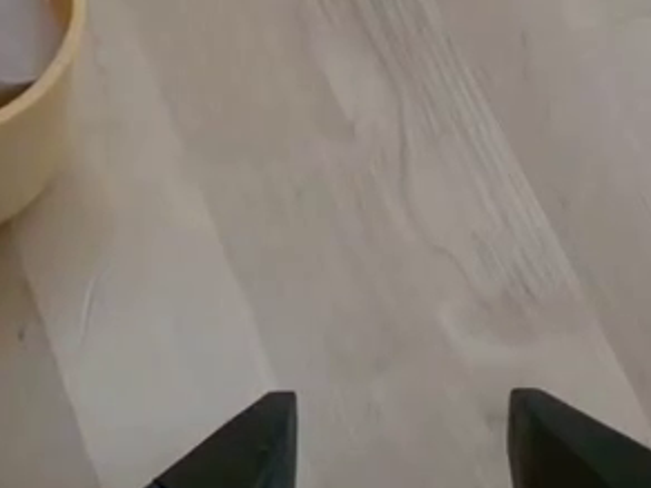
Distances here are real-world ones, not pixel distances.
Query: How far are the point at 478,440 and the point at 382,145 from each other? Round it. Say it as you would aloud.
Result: nine centimetres
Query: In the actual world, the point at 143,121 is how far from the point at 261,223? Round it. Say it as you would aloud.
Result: four centimetres
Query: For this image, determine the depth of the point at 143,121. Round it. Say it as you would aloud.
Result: nineteen centimetres
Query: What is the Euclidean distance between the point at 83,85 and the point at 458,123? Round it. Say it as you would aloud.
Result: eleven centimetres
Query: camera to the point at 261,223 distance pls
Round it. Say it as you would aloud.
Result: nineteen centimetres
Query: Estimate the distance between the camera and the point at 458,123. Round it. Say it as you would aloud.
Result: twenty-two centimetres
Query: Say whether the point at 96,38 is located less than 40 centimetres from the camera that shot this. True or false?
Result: true
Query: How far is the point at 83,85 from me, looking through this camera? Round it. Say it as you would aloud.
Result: nineteen centimetres
